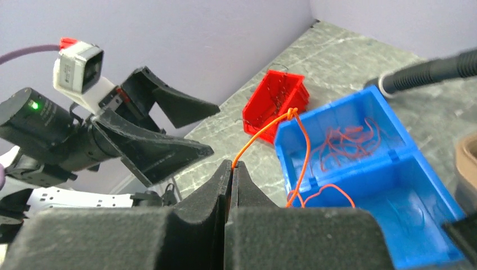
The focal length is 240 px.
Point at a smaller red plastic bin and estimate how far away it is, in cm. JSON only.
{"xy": [280, 94], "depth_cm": 68.4}
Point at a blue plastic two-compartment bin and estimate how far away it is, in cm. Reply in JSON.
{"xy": [390, 181], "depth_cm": 43.9}
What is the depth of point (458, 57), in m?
0.389
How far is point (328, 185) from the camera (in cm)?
42.4
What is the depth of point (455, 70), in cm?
39.0
